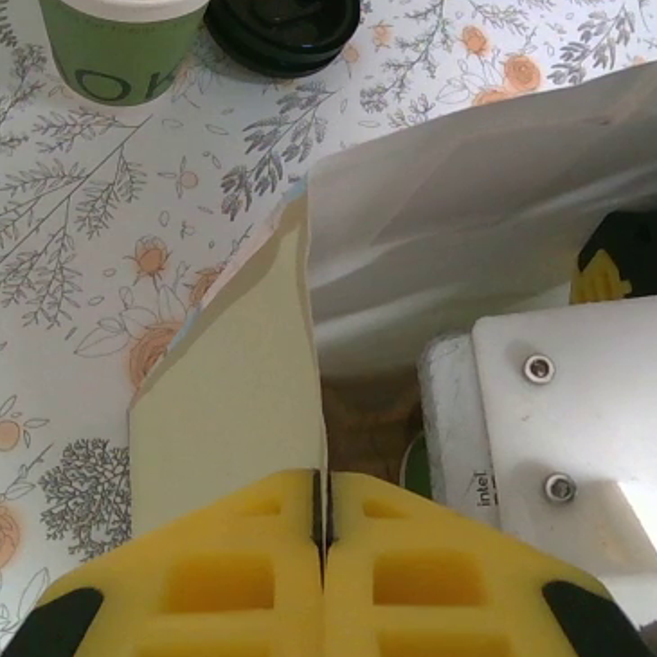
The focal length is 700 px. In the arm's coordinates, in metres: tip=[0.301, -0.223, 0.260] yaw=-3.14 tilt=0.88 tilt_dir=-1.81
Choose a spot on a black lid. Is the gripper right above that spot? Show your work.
Black lid: pixel (285, 15)
Going straight down, the gripper lands at: (166, 534)
Gap right in the picture ~ 0.044 m
Gap up in the picture ~ 0.275 m
Picture right, in the arm's axes = (cos(yaw), sin(yaw)) = (cos(-3.14), sin(-3.14)) = (-1.000, -0.002)
Picture up, in the arm's axes = (-sin(yaw), cos(yaw)) = (0.002, -1.000)
Move = gap right * picture right + gap up * picture up = 0.044 * (-1.000, -0.002) + 0.275 * (0.002, -1.000) = (-0.043, -0.275) m
Target = tip + move = (0.301, -0.223) + (-0.043, -0.275) = (0.258, -0.498) m
Length of the move = sqrt((-0.043)**2 + (-0.275)**2) = 0.278 m
Lined up (within 0.02 m)? 0.278 >= 0.02, so no
